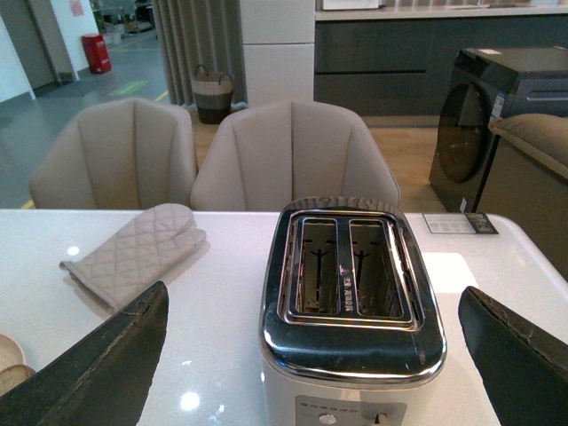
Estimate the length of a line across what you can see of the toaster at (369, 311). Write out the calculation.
True size ≈ 15.0 cm
Edge pixels: (261, 311), (438, 311)
Size in pixels = 438 - 261 = 177 px
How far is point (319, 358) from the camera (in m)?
0.262
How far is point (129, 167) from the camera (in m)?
0.997
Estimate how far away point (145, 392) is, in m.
0.087
